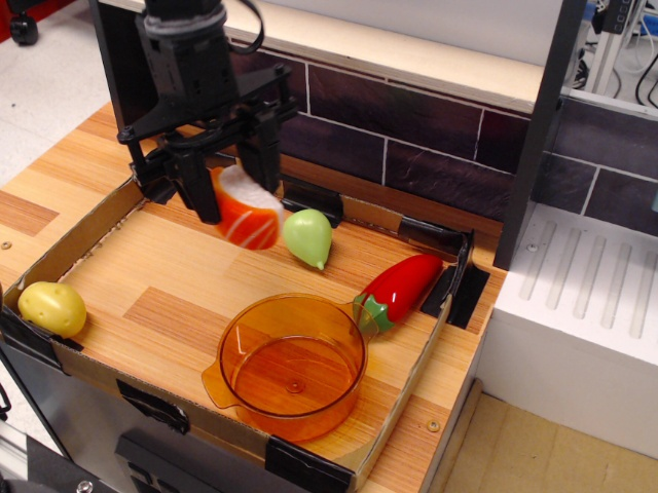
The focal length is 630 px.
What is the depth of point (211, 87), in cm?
31.6
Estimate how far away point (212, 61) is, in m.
0.309
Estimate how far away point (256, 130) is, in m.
0.340
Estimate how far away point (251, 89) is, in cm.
33.4
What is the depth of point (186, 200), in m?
0.361
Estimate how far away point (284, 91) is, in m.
0.354
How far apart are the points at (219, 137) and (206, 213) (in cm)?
4.2
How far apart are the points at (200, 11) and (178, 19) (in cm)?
1.2
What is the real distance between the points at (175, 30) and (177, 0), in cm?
1.4
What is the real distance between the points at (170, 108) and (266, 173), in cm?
6.4
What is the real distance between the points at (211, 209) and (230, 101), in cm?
6.0
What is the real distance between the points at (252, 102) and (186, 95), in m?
0.046
